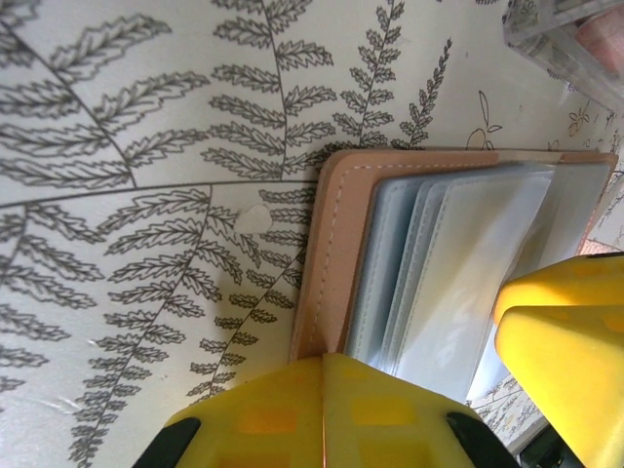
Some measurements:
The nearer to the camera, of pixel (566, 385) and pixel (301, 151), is pixel (301, 151).
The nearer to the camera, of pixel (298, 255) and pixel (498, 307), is pixel (298, 255).
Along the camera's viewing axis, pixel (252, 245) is 7.1 cm out.
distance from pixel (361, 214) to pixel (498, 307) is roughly 7.9 cm
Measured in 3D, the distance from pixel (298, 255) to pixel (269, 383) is 2.6 cm.
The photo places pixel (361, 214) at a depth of 7.9 cm.
